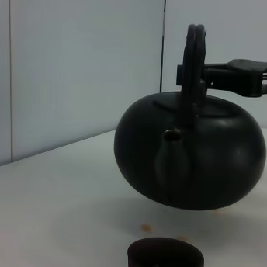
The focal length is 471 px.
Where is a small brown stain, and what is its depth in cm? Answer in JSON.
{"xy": [143, 227], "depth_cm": 44.0}
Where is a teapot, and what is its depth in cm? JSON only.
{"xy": [189, 152], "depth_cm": 35.7}
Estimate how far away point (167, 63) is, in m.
0.941
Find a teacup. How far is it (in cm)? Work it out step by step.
Pixel: (165, 265)
Edge pixels: (128, 265), (203, 265)
Size in the image = 203 − 128 = 75 px
Physical size ≈ 4.9 cm
Distance from the camera = focal length × physical size / size in the image = 471 × 4.9 / 75 = 30.8 cm
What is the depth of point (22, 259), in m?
0.382
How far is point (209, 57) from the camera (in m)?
0.889
